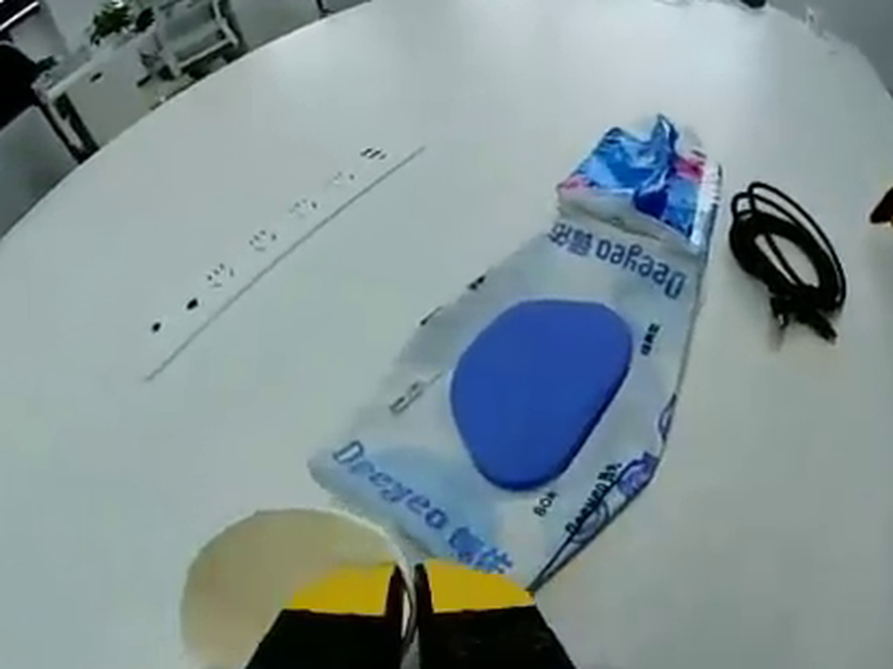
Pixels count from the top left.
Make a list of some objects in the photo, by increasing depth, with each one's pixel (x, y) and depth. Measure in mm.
- blue plastic lid: [536, 383]; 209 mm
- white plastic bag: [630, 229]; 236 mm
- coiled black cable: [762, 214]; 250 mm
- blue snack packet: [650, 182]; 260 mm

